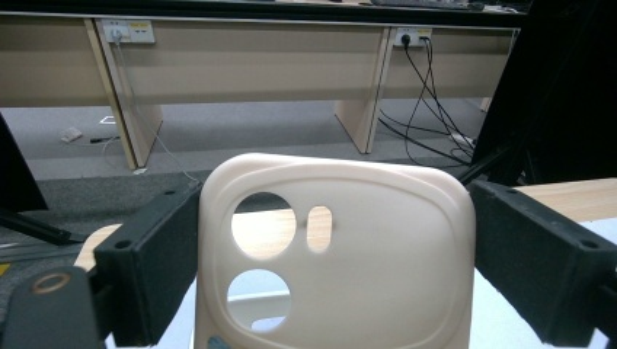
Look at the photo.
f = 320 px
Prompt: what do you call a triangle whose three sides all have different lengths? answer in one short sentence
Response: it's called a scalene triangle.

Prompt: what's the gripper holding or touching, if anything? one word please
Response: case

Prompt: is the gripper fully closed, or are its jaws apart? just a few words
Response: jaws apart, not fully closed

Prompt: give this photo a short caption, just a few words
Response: gripper with a cream phone case near office desks

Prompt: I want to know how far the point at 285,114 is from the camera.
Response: 221.0 cm

